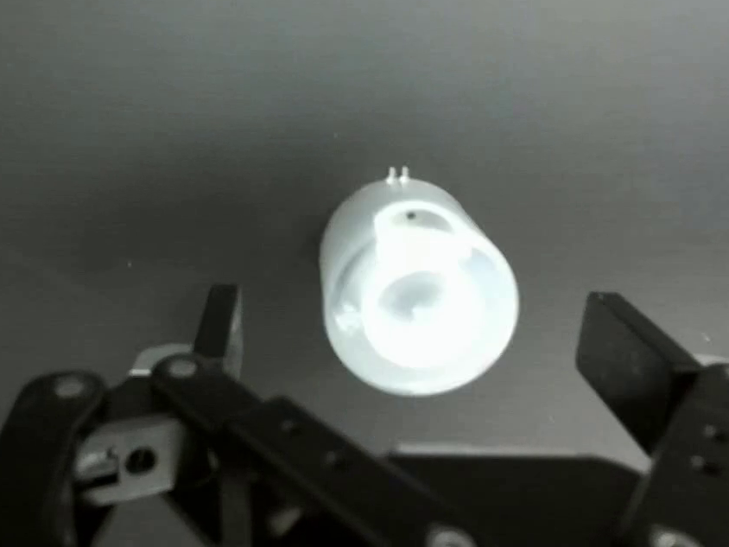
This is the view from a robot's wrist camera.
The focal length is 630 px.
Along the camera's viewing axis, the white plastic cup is eighteen centimetres out.
